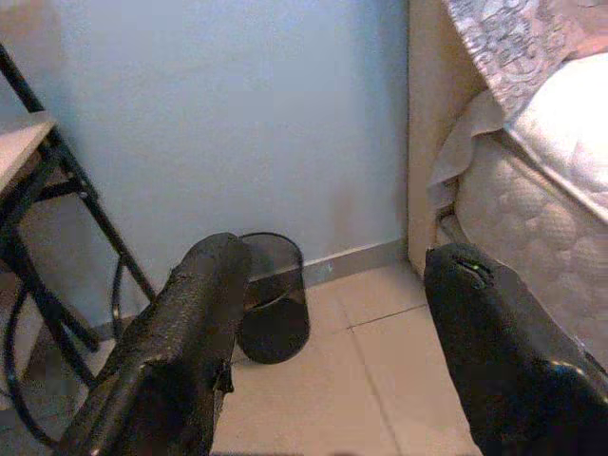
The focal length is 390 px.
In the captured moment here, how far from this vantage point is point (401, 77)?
0.859 metres

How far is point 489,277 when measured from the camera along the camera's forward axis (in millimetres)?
76

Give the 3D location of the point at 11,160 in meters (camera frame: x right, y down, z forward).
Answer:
(-0.423, -0.099, 0.552)

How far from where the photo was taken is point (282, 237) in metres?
1.024

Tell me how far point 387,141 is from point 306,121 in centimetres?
20.5

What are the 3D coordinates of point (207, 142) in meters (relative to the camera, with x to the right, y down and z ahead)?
(-0.221, -0.190, 0.859)

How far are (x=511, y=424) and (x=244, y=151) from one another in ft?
2.841

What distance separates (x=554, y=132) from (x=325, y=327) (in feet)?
2.223

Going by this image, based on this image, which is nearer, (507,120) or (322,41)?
(507,120)

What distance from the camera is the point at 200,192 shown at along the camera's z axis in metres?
0.917

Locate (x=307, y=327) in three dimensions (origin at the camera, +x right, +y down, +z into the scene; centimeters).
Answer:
(0.0, 25.3, 99.8)

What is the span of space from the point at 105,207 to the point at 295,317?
1.747ft

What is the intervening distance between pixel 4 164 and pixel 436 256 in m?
0.652

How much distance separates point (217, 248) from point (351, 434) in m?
0.879

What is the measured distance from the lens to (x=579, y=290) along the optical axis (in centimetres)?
54.6

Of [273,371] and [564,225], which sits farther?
[273,371]

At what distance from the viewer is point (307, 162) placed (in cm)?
92.7

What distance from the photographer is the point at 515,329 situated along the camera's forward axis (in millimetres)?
64

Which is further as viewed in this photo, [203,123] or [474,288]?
[203,123]

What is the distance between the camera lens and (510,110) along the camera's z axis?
1.911 ft

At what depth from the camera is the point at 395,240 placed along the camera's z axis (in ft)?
3.645

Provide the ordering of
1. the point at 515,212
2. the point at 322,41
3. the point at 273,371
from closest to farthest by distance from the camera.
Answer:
1. the point at 515,212
2. the point at 322,41
3. the point at 273,371

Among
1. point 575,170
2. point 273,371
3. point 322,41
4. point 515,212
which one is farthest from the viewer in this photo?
point 273,371
